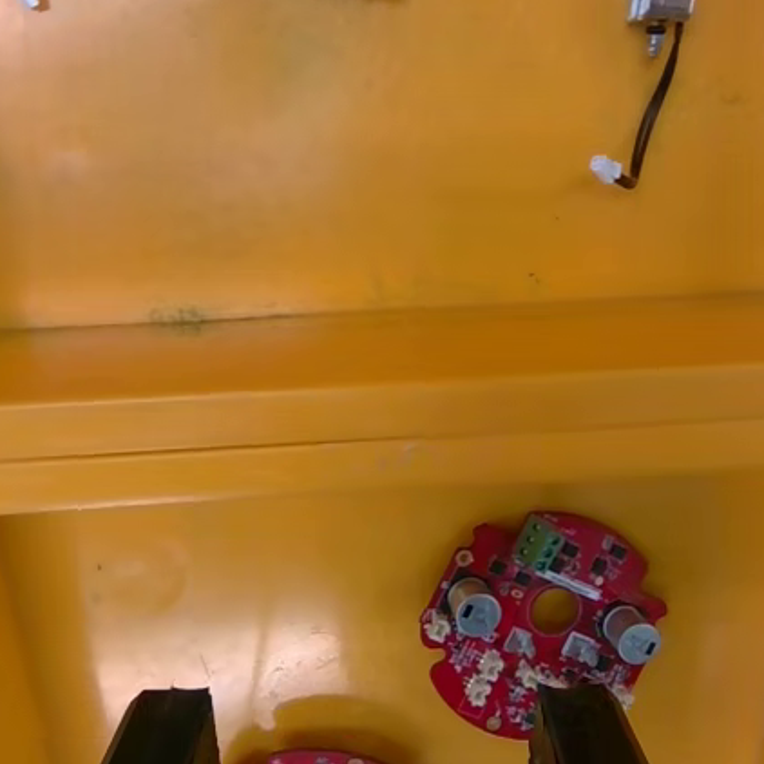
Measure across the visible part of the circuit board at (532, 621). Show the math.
Physical size ≈ 8.0 cm
Endpoints: (443, 652), (642, 585)
Size in the image = sqrt((642 - 443)^2 + (652 - 585)^2) = 210 px
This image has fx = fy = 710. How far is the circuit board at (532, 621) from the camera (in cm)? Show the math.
Depth = focal length * physical size / size in the image = 710 * 8.0 / 210 = 27.0 cm
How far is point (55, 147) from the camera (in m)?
0.220
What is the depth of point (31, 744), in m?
0.275
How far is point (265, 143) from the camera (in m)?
0.223
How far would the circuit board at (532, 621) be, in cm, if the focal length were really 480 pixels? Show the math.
Depth = focal length * physical size / size in the image = 480 * 8.0 / 210 = 18.3 cm
